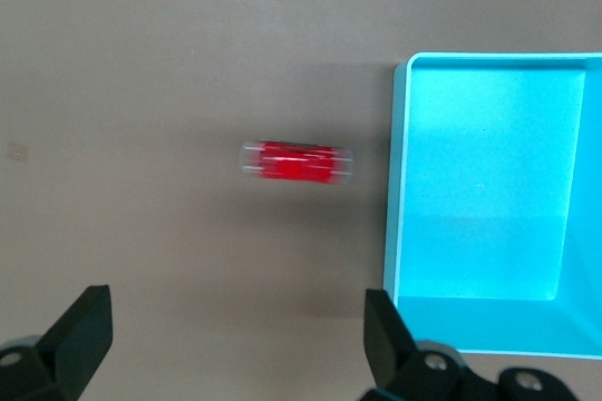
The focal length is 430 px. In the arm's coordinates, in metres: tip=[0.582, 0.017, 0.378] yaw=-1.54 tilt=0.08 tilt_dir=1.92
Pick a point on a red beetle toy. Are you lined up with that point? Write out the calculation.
Red beetle toy: at (298, 162)
Spot straight below the gripper: (280, 152)
Error right in the picture ≈ 0.020 m
Error up in the picture ≈ -0.010 m
Picture right, in the arm's axes = (cos(yaw), sin(yaw)) = (cos(-1.54), sin(-1.54)) = (0.031, -1.000)
Picture up, in the arm's axes = (-sin(yaw), cos(yaw)) = (1.000, 0.031)
Move = error right × picture right + error up × picture up = 0.020 × (0.031, -1.000) + (-0.010) × (1.000, 0.031) = (-0.009, -0.020) m
Target = tip + move = (0.582, 0.017) + (-0.009, -0.020) = (0.573, -0.003) m
Length of the move = √((-0.009)² + (-0.020)²) = 0.022 m
Lined up (within 0.02 m)? 0.022 ≥ 0.02, so no
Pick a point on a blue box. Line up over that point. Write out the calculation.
Blue box: at (397, 187)
Spot straight below the gripper: (280, 152)
Error right in the picture ≈ 0.129 m
Error up in the picture ≈ -0.035 m
Picture right, in the arm's axes = (cos(yaw), sin(yaw)) = (cos(-1.54), sin(-1.54)) = (0.031, -1.000)
Picture up, in the arm's axes = (-sin(yaw), cos(yaw)) = (1.000, 0.031)
Move = error right × picture right + error up × picture up = 0.129 × (0.031, -1.000) + (-0.035) × (1.000, 0.031) = (-0.031, -0.130) m
Target = tip + move = (0.582, 0.017) + (-0.031, -0.130) = (0.551, -0.113) m
Length of the move = √((-0.031)² + (-0.130)²) = 0.134 m
Lined up before moving (within 0.02 m)? 0.134 ≥ 0.02, so no
